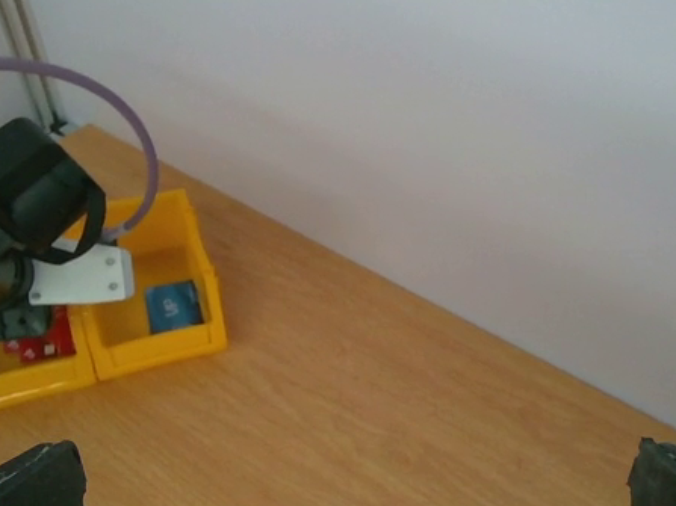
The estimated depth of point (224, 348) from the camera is 60.0 centimetres.
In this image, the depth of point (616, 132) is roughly 43.4 centimetres.
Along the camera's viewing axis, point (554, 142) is 46.7 centimetres out.
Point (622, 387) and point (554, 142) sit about 27.3 centimetres from each other.
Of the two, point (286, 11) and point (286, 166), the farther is point (286, 166).
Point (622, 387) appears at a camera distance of 58.1 centimetres.
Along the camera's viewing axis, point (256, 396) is 56.6 centimetres out.
